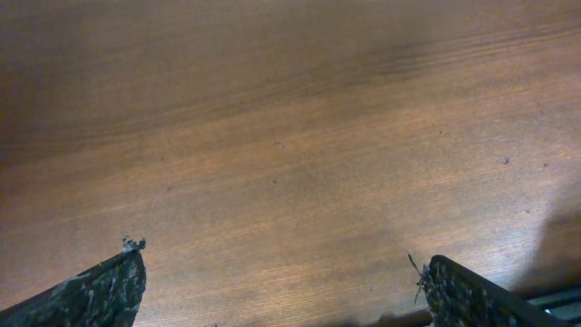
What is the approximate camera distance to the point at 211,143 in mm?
419

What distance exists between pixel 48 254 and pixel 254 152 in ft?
0.991

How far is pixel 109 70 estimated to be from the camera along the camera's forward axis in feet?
1.510

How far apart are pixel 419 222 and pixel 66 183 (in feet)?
1.594

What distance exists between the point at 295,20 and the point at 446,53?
24.1 cm

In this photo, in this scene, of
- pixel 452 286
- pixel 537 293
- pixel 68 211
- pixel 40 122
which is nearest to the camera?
pixel 452 286

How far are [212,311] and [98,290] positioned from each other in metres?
0.327

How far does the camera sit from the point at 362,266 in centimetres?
36.7

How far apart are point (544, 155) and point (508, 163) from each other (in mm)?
52

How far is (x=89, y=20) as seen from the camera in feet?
1.604

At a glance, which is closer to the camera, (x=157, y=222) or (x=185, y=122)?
(x=157, y=222)

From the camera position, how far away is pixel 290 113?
428 mm

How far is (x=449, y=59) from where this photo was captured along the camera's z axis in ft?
1.461

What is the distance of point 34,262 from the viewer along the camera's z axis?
1.252 feet

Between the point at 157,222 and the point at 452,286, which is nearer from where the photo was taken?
the point at 452,286

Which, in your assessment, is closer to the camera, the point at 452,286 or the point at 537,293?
the point at 452,286

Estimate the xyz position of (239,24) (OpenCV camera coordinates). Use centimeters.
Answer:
(-8.5, -22.7, 47.6)

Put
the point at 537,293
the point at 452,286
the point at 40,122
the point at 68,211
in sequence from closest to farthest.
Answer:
the point at 452,286 → the point at 537,293 → the point at 68,211 → the point at 40,122

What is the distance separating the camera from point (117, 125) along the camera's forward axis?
43.2cm

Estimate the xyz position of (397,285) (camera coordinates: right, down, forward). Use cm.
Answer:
(13.0, 14.9, 36.0)

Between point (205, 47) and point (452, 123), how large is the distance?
38.9cm

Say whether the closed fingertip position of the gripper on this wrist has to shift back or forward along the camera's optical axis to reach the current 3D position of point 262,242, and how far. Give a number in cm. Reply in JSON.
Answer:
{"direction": "forward", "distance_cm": 28.4}

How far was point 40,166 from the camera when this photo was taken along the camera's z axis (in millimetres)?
418

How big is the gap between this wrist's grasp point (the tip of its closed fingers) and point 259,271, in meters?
0.295

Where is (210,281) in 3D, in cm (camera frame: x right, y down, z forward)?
(-10.2, 14.6, 36.8)

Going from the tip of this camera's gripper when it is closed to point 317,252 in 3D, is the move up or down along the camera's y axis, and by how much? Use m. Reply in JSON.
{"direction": "down", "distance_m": 0.077}

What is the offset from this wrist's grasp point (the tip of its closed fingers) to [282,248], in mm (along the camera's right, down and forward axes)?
(-10, 74, 281)
